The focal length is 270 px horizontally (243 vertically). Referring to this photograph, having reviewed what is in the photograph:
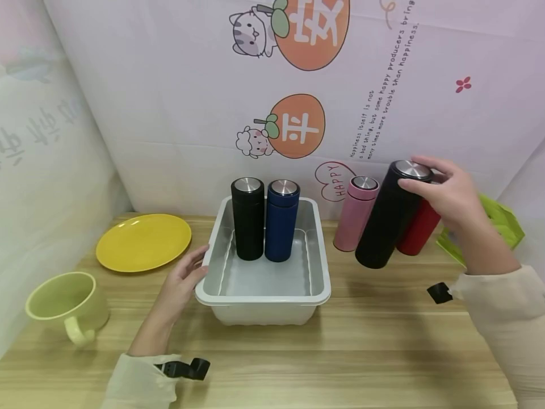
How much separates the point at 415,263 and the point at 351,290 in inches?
7.95

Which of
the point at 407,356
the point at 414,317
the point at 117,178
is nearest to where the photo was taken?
the point at 407,356

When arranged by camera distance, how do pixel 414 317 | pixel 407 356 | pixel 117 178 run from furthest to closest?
pixel 117 178
pixel 414 317
pixel 407 356

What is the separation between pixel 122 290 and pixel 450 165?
66.6 cm

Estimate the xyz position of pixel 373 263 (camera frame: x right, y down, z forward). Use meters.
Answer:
(0.193, 0.125, 0.501)

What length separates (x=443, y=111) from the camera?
1.749 feet

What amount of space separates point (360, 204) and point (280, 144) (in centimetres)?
23.5

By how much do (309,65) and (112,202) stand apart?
608mm

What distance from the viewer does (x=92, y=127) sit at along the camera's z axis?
24.27 inches

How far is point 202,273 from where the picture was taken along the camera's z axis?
0.439 meters

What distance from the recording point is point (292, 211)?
0.557 meters

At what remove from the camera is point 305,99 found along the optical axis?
1.793 ft

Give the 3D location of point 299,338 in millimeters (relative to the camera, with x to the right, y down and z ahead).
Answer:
(52, 279, 505)

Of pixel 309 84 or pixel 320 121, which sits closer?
pixel 309 84

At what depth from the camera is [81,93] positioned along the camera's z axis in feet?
1.938

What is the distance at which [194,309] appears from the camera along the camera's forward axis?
560mm

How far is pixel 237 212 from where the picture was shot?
571 mm

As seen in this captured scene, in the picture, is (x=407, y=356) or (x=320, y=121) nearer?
(x=407, y=356)

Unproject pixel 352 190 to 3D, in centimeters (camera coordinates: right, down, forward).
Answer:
(17.2, -3.4, 56.4)

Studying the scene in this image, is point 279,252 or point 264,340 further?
point 279,252

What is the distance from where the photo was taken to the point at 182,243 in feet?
2.158

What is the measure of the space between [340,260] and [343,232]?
8.1 cm

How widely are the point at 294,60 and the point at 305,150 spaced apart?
0.204 m
